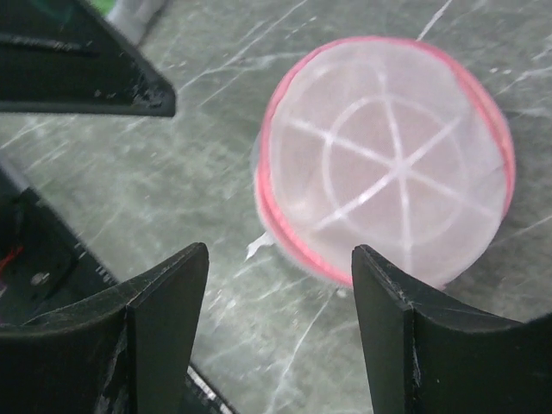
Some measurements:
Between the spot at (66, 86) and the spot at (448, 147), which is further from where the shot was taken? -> the spot at (448, 147)
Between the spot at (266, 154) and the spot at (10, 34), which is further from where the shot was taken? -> the spot at (266, 154)
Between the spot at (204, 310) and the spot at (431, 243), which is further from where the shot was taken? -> the spot at (204, 310)
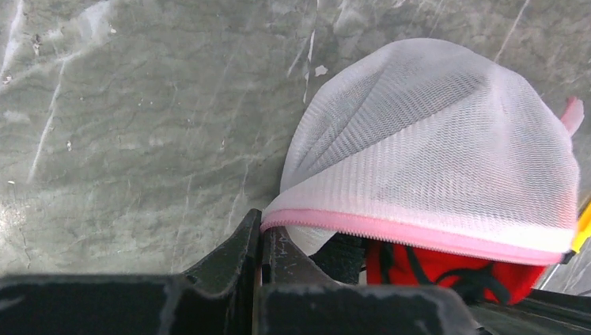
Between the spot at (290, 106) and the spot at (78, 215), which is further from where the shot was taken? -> the spot at (290, 106)
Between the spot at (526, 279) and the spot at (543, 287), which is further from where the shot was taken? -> the spot at (543, 287)
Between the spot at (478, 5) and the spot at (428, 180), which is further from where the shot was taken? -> the spot at (478, 5)
